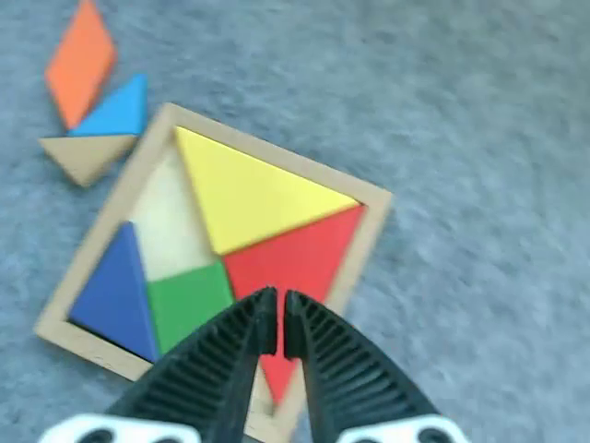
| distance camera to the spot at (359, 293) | 19 cm |
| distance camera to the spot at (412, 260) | 19 cm |
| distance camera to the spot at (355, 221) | 19 cm |
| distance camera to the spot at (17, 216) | 20 cm |
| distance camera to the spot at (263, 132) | 21 cm |
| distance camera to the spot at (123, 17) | 22 cm |
